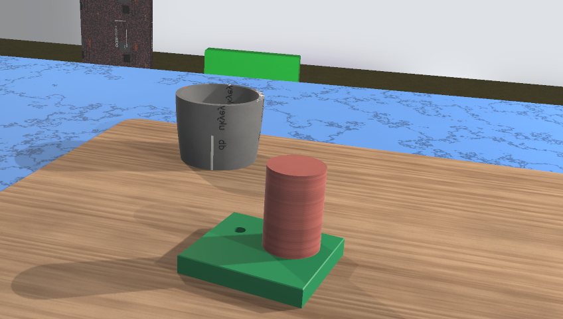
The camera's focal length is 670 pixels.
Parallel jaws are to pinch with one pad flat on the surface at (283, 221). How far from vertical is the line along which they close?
90 degrees
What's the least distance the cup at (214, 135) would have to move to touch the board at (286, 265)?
9.7 cm
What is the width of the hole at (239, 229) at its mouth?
0.7 cm
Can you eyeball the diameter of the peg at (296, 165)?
3.3 cm
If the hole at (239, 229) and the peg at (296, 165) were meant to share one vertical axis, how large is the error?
3.4 cm
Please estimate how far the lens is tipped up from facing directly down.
70 degrees
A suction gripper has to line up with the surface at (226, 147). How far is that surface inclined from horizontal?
84 degrees
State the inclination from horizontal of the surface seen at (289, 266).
0 degrees
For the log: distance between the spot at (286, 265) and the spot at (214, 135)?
16.9 cm
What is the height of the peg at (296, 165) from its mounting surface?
4.8 cm
